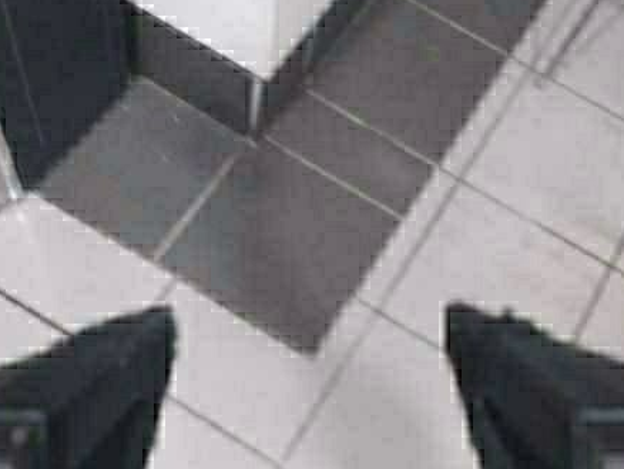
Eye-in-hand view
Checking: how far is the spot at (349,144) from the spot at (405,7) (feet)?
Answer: 1 foot
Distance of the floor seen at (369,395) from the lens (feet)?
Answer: 5 feet
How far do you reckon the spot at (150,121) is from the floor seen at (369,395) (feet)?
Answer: 2 feet
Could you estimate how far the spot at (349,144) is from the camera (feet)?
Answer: 5 feet
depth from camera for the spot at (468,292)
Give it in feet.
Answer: 5 feet
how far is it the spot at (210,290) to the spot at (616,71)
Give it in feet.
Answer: 3 feet
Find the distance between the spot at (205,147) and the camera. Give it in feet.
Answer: 5 feet
